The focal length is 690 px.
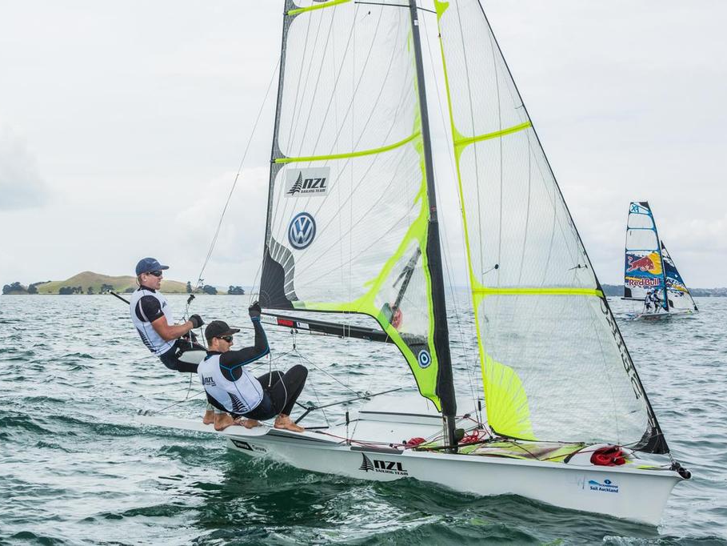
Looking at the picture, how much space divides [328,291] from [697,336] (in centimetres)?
2858

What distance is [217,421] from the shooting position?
831 cm

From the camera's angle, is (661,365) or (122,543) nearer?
(122,543)

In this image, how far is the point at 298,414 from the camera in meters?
11.6

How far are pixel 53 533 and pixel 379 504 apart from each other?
125 inches

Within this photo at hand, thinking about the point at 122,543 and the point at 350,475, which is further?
the point at 350,475

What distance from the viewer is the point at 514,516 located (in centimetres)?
682

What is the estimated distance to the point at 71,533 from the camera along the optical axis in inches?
258

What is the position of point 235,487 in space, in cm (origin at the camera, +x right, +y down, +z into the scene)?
(-150, 250, 811)

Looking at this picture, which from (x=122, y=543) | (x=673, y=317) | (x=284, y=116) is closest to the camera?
(x=122, y=543)

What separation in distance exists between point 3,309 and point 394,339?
6706 centimetres

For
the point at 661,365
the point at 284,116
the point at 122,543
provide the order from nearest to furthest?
the point at 122,543, the point at 284,116, the point at 661,365

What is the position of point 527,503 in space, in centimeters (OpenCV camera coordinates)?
(168, 236, 706)

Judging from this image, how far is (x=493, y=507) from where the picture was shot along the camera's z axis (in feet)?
23.1

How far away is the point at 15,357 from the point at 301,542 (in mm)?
16583

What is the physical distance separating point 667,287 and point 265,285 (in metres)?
45.8

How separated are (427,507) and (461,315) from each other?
51.0 metres

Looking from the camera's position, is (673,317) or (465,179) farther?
(673,317)

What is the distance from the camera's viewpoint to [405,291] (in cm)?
826

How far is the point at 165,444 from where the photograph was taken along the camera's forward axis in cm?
992

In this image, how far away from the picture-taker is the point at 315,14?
897cm

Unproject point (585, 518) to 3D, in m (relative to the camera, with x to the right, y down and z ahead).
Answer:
(2.17, 2.40, 6.75)

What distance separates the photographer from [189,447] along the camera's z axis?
31.9 ft
